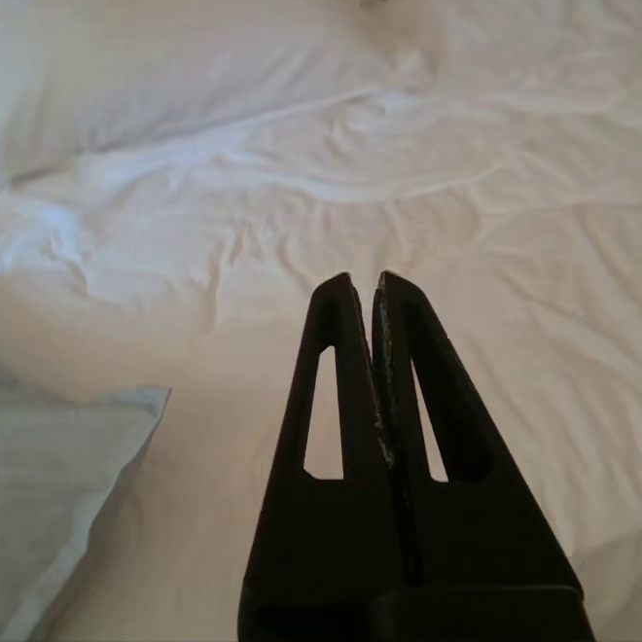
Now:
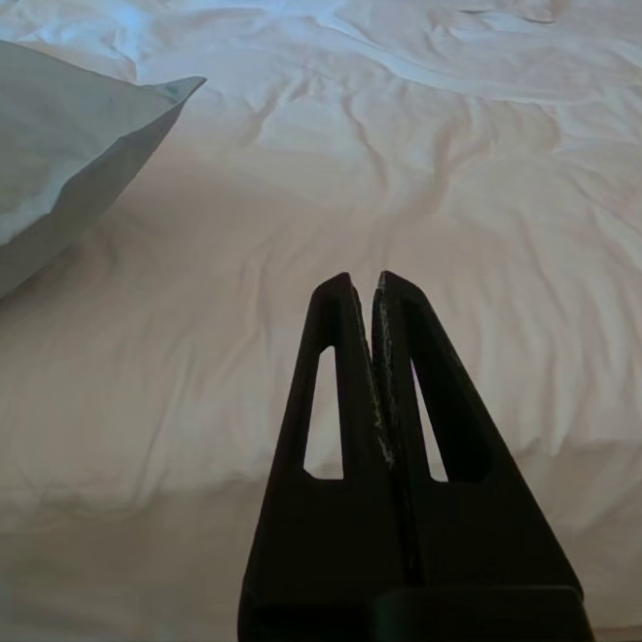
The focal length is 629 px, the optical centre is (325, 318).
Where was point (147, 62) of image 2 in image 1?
[90, 262]
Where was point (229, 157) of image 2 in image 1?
[199, 354]
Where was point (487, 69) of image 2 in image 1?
[394, 163]
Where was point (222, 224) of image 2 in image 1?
[219, 437]
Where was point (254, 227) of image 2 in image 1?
[247, 430]
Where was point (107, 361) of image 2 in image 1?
[171, 622]
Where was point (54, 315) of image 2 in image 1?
[111, 591]
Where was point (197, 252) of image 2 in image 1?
[208, 476]
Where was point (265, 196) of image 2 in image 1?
[245, 390]
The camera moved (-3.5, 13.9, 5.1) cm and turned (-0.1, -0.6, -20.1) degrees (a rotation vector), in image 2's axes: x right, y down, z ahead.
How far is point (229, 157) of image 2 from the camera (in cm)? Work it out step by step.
In image 1: (199, 354)
Lens distortion: small
Corrected for the turn = (199, 354) rotated by (0.1, 0.6, 20.1) degrees = (201, 309)
Disparity in y = 309 − 157 = 152 px
Pixels from centre = 309 − 318 = -9 px
Depth = (focal length × move down − pixels from centre × move ahead) ÷ disparity = (629 × 13.9 − (-9) × 5.1) ÷ 152 = (8743.1 − (-45.9)) ÷ 152 = 8789 ÷ 152 = 57.8 cm
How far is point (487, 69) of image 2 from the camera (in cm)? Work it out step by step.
In image 1: (394, 163)
Lens distortion: small
Corrected for the turn = (394, 163) rotated by (0.1, 0.6, 20.1) degrees = (450, 196)
Disparity in y = 196 − 69 = 127 px
Pixels from centre = 196 − 318 = -122 px
Depth = (focal length × move down − pixels from centre × move ahead) ÷ disparity = (629 × 13.9 − (-122) × 5.1) ÷ 127 = (8743.1 − (-622.2)) ÷ 127 = 9365.3 ÷ 127 = 73.7 cm
